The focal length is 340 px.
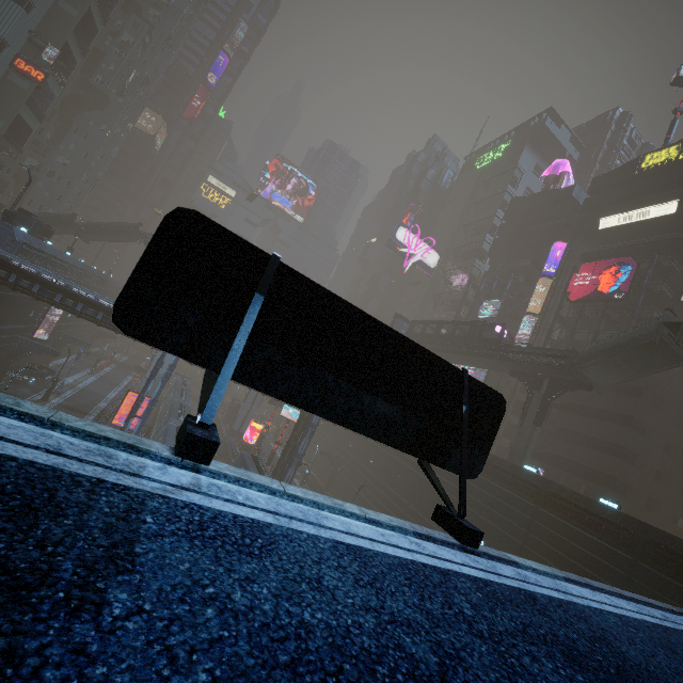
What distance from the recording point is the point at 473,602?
11.7 ft

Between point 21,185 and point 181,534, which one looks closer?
point 181,534

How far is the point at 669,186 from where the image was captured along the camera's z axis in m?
38.9

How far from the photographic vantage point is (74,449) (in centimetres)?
287

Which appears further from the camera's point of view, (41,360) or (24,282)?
(41,360)

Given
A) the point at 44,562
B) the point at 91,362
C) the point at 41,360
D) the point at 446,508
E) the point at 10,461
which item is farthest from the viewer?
the point at 91,362

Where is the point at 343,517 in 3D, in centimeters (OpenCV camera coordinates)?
(2, 222, 432)

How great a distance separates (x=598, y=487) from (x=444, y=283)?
50.5 meters

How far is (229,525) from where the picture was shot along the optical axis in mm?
2840

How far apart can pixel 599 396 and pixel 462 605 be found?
4016 centimetres

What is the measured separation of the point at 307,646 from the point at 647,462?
44.3 m

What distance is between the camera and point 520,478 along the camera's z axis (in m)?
27.3

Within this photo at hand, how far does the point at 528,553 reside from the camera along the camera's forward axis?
23.9m

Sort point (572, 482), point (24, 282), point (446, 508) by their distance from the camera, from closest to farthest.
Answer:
point (446, 508) < point (24, 282) < point (572, 482)

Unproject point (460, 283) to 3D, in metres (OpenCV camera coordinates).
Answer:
(24.65, -12.05, 70.75)

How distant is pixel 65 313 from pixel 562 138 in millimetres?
95804

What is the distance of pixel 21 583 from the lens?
1554mm

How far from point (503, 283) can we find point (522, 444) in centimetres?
3049

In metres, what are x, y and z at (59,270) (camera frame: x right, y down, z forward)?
(-29.37, -7.38, 35.53)

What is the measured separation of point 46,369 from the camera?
124 ft

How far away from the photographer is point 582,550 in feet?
70.6

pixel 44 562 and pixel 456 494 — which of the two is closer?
pixel 44 562

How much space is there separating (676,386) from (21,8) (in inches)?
3440
